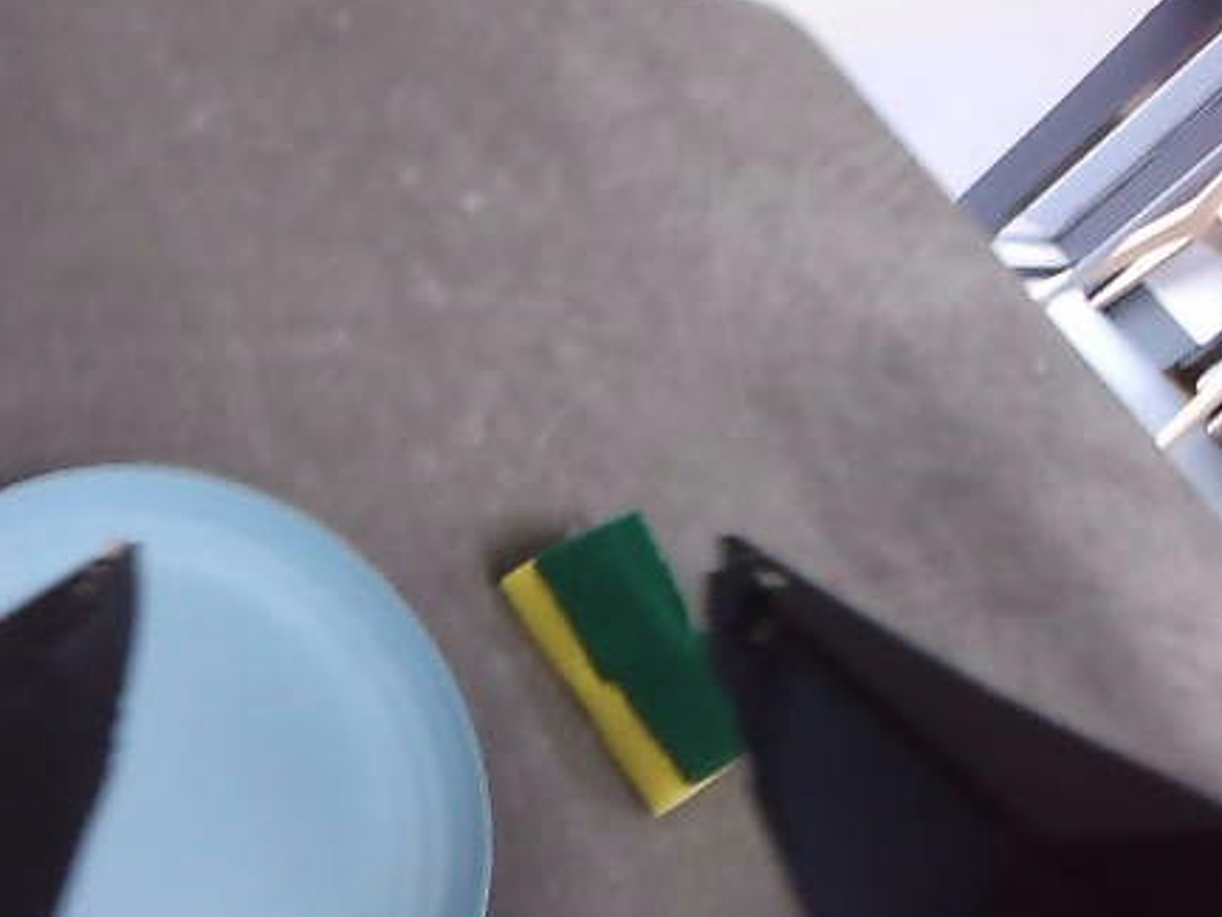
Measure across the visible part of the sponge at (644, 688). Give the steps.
Real span ≈ 10.2 cm
Opposite edges: (566, 541), (698, 790)
Span in pixels = sqrt((698 - 566)^2 + (790 - 541)^2) = 282 px
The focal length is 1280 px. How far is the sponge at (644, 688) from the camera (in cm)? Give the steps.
Distance from the camera = focal length * real span / span in pixels = 1280 * 10.2 / 282 = 46.3 cm
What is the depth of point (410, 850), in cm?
40.8
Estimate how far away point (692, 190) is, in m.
0.829
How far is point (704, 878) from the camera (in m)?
0.470
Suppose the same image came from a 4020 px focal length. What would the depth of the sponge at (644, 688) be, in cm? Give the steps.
Distance from the camera = focal length * real span / span in pixels = 4020 * 10.2 / 282 = 145.4 cm
